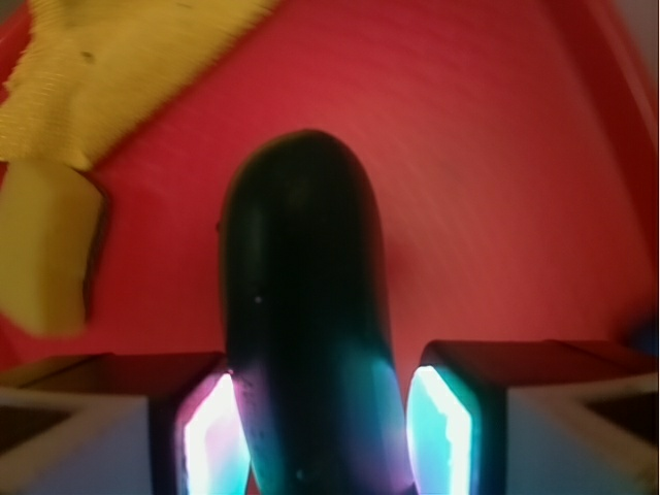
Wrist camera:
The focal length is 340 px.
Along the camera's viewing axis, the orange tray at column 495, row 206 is 16.7 cm out.
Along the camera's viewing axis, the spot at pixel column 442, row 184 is 16.6 cm out.
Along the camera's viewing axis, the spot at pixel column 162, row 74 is 15.7 cm out.
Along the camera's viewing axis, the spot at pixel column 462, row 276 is 17.2 cm out.
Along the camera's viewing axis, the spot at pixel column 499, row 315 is 17.4 cm out.
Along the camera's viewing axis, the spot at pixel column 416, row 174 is 16.6 cm out.
